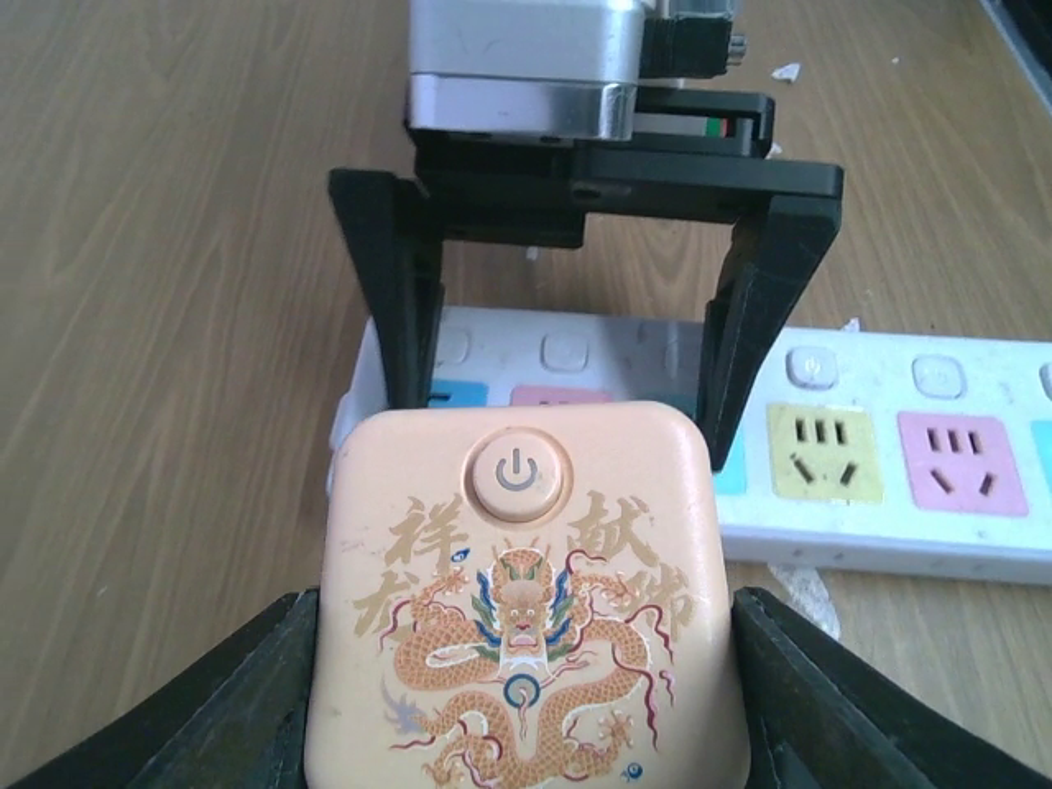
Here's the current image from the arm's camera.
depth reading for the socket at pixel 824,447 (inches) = 8
